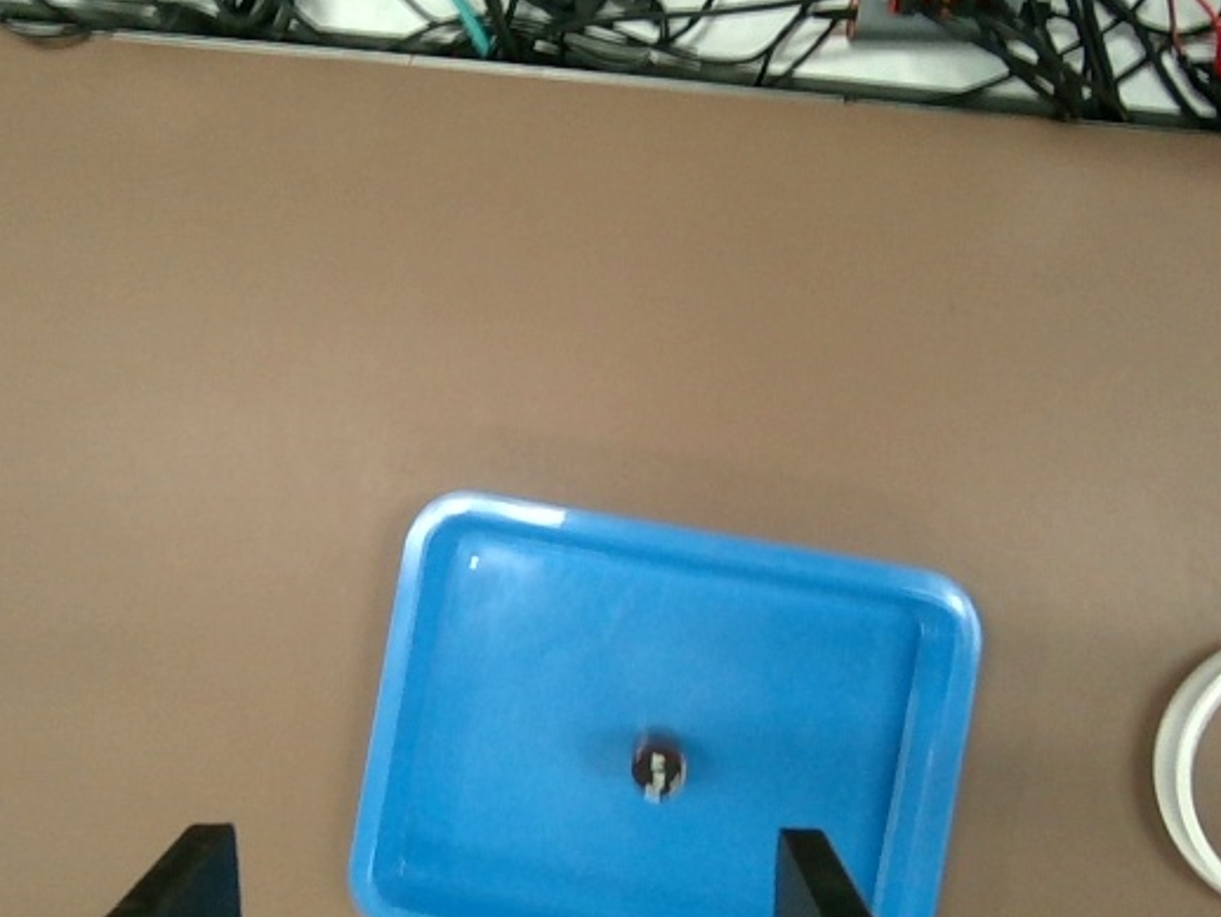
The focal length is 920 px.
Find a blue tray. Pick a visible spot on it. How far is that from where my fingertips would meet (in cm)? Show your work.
Where the fingertips would meet: pixel (506, 876), depth ≈ 16.4 cm
Blue tray: pixel (559, 637), depth ≈ 55.8 cm
Ahead = object depth - fingertip depth = 55.8 - 16.4 = 39.4 cm
Right of the fingertips ≈ 0.8 cm
Down from the fingertips ≈ 0.3 cm
Straight-line distance = √(ahead² + right² + down²) = √(39.4² + 0.8² + 0.3²) = 39.4 cm
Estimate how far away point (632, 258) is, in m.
0.559
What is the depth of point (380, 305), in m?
0.570
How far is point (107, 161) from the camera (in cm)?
58.5
